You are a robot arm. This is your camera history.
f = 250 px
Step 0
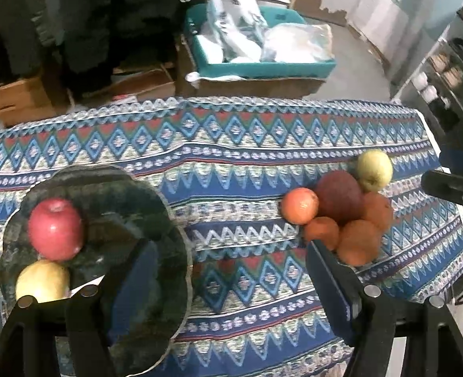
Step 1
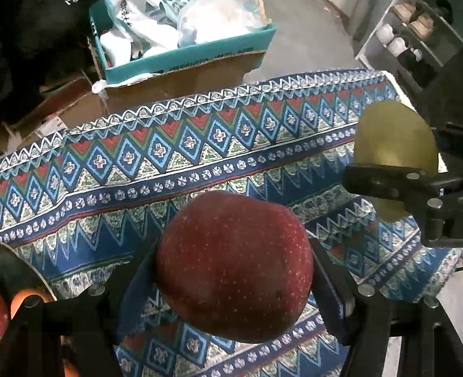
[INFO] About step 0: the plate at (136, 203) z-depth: 256 mm.
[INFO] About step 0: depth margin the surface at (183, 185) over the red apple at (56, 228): 82 mm.
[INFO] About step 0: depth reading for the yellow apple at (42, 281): 186 mm.
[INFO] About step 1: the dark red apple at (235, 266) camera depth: 77 mm.
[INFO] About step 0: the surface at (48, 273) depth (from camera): 195 mm.
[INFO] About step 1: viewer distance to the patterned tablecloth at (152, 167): 260 mm.
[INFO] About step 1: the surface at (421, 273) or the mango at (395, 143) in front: The mango at (395, 143).
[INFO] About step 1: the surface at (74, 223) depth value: 204 mm.
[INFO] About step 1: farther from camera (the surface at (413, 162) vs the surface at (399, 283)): The surface at (399, 283).
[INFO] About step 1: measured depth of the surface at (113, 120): 255 mm.
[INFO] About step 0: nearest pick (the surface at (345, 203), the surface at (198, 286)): The surface at (198, 286).
